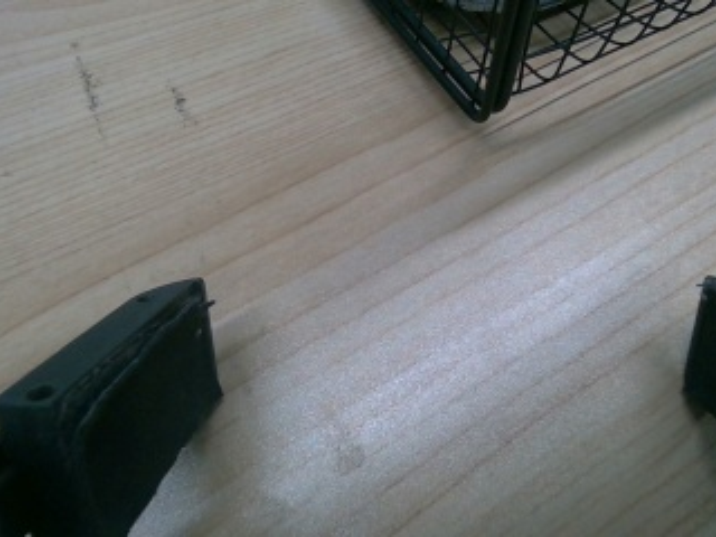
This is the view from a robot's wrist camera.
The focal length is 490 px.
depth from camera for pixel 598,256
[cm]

10.6cm

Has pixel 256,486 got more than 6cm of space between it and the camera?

yes

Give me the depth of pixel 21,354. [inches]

4.2in

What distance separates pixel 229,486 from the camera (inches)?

3.6in

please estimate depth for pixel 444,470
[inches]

3.5in

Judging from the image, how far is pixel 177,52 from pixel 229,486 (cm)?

12.2cm

